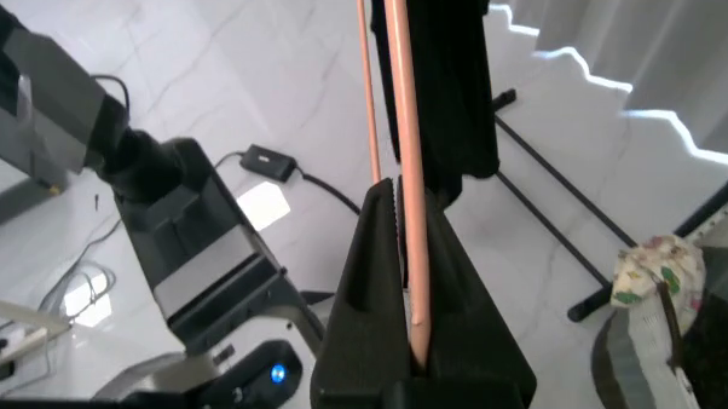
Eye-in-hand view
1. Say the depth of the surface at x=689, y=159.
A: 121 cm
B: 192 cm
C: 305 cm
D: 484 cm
A: 121 cm
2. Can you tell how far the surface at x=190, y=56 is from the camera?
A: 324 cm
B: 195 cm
B: 195 cm
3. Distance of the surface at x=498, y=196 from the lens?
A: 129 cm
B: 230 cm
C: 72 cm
A: 129 cm
